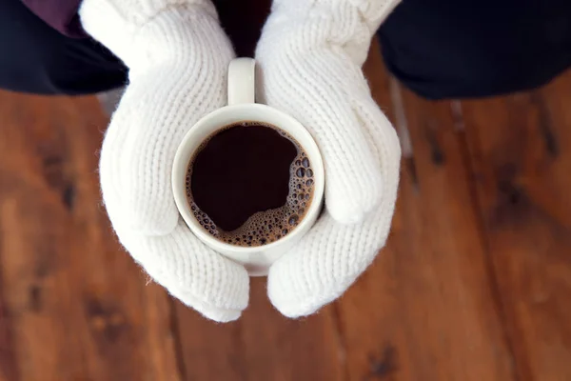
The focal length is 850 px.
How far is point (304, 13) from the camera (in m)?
0.513
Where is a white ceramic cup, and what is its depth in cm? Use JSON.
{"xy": [237, 115], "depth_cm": 47.5}
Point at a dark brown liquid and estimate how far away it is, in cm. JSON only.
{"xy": [249, 184], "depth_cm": 50.9}
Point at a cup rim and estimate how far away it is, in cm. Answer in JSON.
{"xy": [190, 150], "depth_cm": 47.6}
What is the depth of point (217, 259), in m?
0.481
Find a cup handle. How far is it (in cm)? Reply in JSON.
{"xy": [242, 81], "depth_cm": 46.5}
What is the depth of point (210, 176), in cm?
49.8
